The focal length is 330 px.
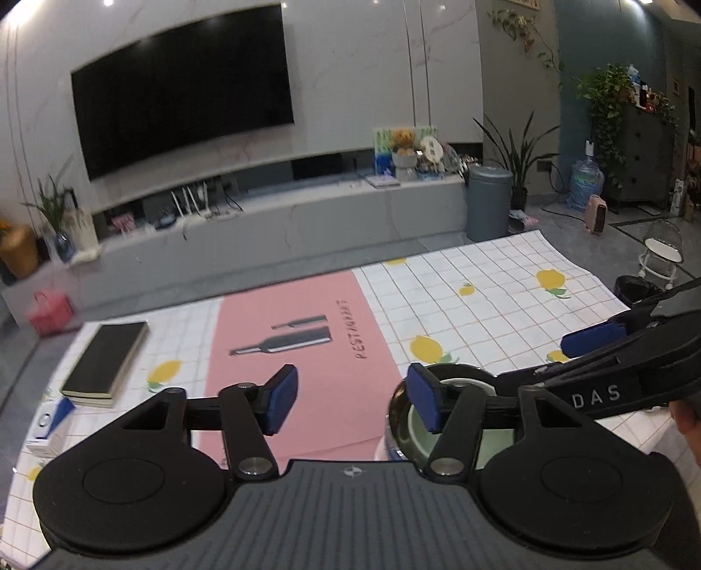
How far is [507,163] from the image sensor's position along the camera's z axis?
1782 mm

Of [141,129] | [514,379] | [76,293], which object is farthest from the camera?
[76,293]

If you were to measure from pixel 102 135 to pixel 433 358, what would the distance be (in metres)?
1.863

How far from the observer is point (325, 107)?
154.2cm

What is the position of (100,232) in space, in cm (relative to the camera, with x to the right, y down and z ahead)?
(-153.8, -37.5, 154.5)

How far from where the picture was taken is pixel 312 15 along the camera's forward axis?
1.239 metres

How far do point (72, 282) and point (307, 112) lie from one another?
166.5 cm

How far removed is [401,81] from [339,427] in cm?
180.4

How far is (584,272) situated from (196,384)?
822 mm

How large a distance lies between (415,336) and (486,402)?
429 mm

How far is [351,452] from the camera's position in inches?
13.92

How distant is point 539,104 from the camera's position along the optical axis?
1.705m

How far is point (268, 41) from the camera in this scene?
3.972 feet

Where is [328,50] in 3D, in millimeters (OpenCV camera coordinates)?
(-120, -1276, 1374)

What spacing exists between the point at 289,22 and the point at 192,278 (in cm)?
146.2

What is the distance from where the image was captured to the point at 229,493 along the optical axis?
0.052 metres

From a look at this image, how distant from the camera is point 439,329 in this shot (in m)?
0.525

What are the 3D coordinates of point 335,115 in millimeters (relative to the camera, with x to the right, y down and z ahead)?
(-85, -960, 1580)

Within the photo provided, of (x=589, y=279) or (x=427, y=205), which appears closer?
(x=589, y=279)

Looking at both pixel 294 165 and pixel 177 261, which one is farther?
pixel 294 165

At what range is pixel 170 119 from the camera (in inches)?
50.89

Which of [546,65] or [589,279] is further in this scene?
[546,65]

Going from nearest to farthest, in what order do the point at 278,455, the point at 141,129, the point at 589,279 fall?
the point at 278,455 → the point at 589,279 → the point at 141,129
